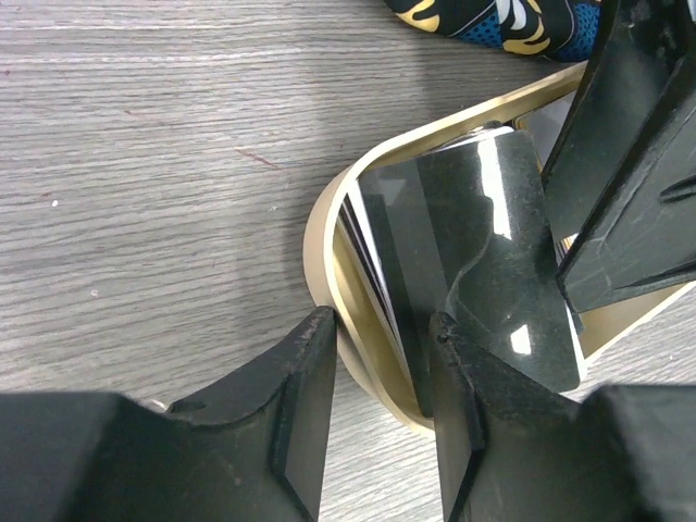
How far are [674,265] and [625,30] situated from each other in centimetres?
8.3

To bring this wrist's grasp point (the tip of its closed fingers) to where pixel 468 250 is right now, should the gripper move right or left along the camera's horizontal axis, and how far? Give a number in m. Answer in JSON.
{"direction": "right", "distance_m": 0.027}

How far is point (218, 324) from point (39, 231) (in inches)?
2.40

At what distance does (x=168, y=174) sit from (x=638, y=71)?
0.161m

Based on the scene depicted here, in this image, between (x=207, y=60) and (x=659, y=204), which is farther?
(x=207, y=60)

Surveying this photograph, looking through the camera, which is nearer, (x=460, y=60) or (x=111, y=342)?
(x=111, y=342)

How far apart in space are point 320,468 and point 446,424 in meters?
0.034

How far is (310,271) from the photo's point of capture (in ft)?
0.515

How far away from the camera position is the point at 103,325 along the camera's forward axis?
15.7 cm

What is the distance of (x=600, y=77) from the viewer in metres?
0.150

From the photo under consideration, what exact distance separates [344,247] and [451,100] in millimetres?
89

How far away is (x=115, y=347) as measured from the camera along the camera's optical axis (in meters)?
0.158

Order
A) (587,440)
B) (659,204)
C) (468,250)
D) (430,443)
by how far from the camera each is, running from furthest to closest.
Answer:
(430,443) > (468,250) > (659,204) > (587,440)

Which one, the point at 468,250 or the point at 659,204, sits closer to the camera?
the point at 659,204

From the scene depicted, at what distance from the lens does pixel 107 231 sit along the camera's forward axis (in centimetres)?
15.8

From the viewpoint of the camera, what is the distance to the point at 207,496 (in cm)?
5.2

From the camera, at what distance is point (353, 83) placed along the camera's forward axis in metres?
0.184

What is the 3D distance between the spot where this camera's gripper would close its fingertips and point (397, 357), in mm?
13

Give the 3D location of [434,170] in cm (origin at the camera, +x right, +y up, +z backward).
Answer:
(2.7, 2.8, -14.2)

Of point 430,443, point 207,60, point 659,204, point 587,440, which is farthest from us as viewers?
point 430,443

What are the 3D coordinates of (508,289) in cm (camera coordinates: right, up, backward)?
(5.1, -0.9, -14.6)

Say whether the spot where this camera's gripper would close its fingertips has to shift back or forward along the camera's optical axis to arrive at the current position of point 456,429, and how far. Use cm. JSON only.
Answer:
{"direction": "back", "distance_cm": 6.8}

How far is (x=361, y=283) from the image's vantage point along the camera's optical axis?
6.03 inches

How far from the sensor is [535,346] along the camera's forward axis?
14.6 centimetres

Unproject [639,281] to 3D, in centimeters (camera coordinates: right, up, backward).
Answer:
(7.6, -0.5, -11.6)

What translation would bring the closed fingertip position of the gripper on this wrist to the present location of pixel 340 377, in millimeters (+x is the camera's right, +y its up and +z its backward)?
(-13, -26, -32)

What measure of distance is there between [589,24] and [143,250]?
20.2 centimetres
